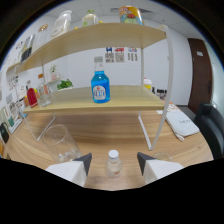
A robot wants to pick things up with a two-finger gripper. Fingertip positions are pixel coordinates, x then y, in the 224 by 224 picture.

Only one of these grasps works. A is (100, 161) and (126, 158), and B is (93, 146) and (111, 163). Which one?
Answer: A

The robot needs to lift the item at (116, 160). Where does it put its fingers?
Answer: [[104, 152], [124, 171]]

